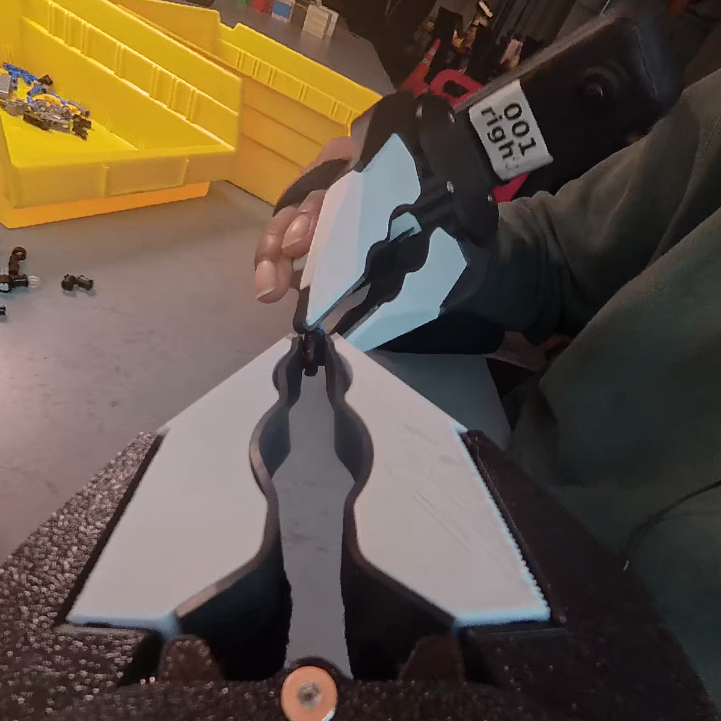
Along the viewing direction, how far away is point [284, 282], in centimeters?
19.3
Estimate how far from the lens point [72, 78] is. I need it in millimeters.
477
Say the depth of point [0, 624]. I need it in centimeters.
5.7
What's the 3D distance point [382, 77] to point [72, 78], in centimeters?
83.7
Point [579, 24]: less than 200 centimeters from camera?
no
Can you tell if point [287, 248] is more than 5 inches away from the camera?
yes
